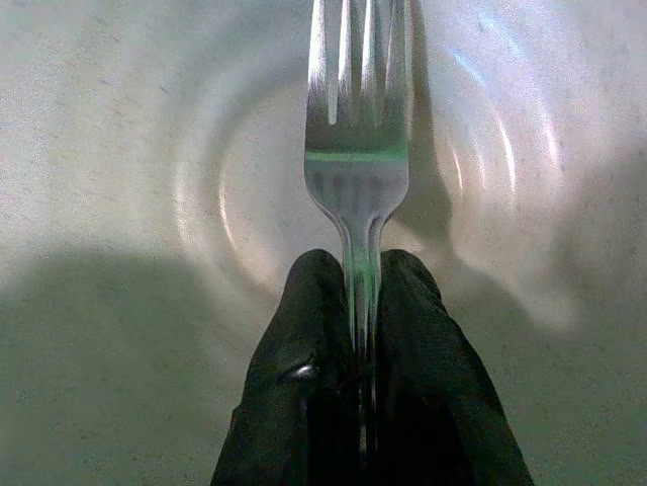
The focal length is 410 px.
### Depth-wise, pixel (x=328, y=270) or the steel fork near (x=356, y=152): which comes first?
Pixel (x=328, y=270) is closer to the camera.

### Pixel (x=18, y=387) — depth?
Around 10.6cm.

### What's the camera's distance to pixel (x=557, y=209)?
I'd estimate 11.8cm.

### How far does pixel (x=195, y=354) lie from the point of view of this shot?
I'd estimate 11.2cm.

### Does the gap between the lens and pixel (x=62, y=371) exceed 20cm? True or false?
false

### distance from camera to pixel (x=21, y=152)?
Close to 10.3cm.

